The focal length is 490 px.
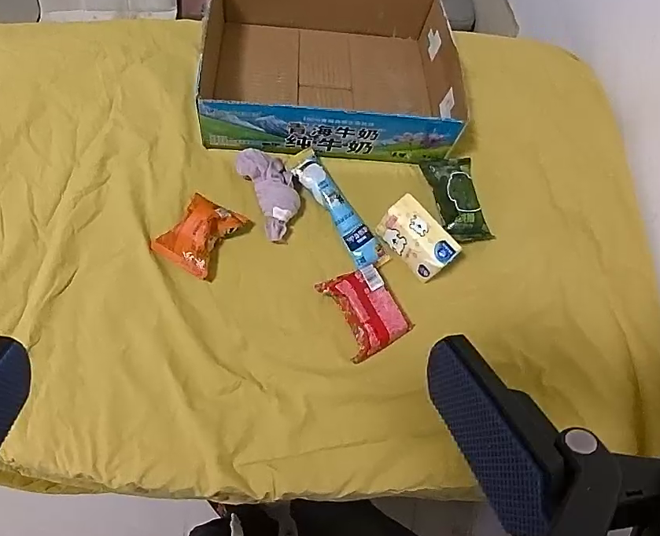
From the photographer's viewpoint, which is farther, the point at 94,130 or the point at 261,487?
the point at 94,130

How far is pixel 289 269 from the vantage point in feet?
1.819

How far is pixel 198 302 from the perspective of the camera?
520 millimetres

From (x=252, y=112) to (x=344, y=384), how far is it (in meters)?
0.317

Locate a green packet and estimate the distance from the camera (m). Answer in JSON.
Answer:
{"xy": [457, 196], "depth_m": 0.590}

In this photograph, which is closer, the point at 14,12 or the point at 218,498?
the point at 218,498

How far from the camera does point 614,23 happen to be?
664mm

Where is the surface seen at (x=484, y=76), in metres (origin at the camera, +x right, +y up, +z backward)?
(0.255, 0.286, -0.694)

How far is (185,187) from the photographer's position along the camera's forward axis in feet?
1.838

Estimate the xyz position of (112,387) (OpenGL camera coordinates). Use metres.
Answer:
(-0.222, -0.133, -0.466)

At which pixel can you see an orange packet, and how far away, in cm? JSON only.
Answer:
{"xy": [200, 242], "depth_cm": 51.7}

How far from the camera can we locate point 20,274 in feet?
1.570

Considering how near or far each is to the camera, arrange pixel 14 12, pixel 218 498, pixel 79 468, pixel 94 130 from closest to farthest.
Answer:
pixel 79 468 < pixel 218 498 < pixel 94 130 < pixel 14 12

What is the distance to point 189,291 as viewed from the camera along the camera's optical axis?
1.713 feet

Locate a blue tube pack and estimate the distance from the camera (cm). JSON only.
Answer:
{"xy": [339, 213], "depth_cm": 57.1}

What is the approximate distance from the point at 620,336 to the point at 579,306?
7.9cm

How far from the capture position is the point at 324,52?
0.666 metres

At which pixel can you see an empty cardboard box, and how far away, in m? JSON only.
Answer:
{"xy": [329, 55], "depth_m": 0.666}

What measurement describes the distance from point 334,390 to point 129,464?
0.229 m

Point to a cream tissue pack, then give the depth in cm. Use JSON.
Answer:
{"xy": [418, 245], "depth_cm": 56.3}

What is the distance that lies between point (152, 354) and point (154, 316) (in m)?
0.043

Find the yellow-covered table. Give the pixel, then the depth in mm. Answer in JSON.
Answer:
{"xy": [82, 173], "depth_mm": 538}

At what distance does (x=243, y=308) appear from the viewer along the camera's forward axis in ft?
1.733
